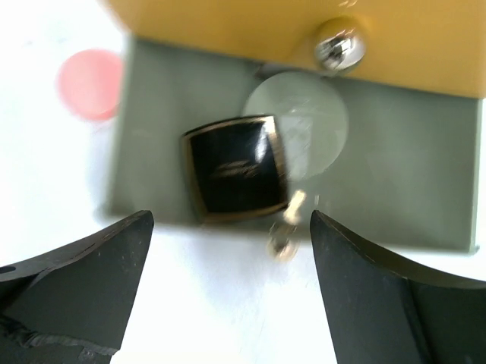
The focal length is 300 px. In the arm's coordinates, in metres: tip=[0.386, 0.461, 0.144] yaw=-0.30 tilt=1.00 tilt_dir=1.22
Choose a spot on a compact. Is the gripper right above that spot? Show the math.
Compact: at (237, 176)
Going straight down, the gripper lands at: (226, 219)
Gap right in the image ≈ 0.007 m
Gap up in the image ≈ 0.029 m
Image right, in the arm's axes = (cos(yaw), sin(yaw)) = (cos(-0.30), sin(-0.30)) = (0.955, -0.296)
Image up, in the arm's axes = (-sin(yaw), cos(yaw)) = (0.296, 0.955)
Move = gap right · image right + gap up · image up = 0.007 · (0.955, -0.296) + 0.029 · (0.296, 0.955) = (0.015, 0.026) m
New position = tip + move = (0.386, 0.461) + (0.015, 0.026) = (0.401, 0.487) m
Distance to move = √(0.015² + 0.026²) = 0.030 m
Lined up (within 0.02 m)? 0.030 ≥ 0.02, so no
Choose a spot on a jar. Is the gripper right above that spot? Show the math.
Jar: at (304, 117)
Going straight down, the gripper lands at: (226, 219)
Gap right in the image ≈ 0.054 m
Gap up in the image ≈ 0.074 m
Image right, in the arm's axes = (cos(yaw), sin(yaw)) = (cos(-0.30), sin(-0.30)) = (0.955, -0.296)
Image up, in the arm's axes = (-sin(yaw), cos(yaw)) = (0.296, 0.955)
Move = gap right · image right + gap up · image up = 0.054 · (0.955, -0.296) + 0.074 · (0.296, 0.955) = (0.073, 0.055) m
New position = tip + move = (0.386, 0.461) + (0.073, 0.055) = (0.459, 0.516) m
Distance to move = √(0.073² + 0.055²) = 0.091 m
Lined up (within 0.02 m)? 0.091 ≥ 0.02, so no
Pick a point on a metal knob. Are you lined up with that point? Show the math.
Metal knob: at (340, 45)
Going straight down, the gripper lands at: (226, 219)
Gap right in the image ≈ 0.046 m
Gap up in the image ≈ 0.077 m
Image right, in the arm's axes = (cos(yaw), sin(yaw)) = (cos(-0.30), sin(-0.30)) = (0.955, -0.296)
Image up, in the arm's axes = (-sin(yaw), cos(yaw)) = (0.296, 0.955)
Move = gap right · image right + gap up · image up = 0.046 · (0.955, -0.296) + 0.077 · (0.296, 0.955) = (0.067, 0.060) m
New position = tip + move = (0.386, 0.461) + (0.067, 0.060) = (0.453, 0.521) m
Distance to move = √(0.067² + 0.060²) = 0.090 m
Lined up (within 0.02 m)? 0.090 ≥ 0.02, so no
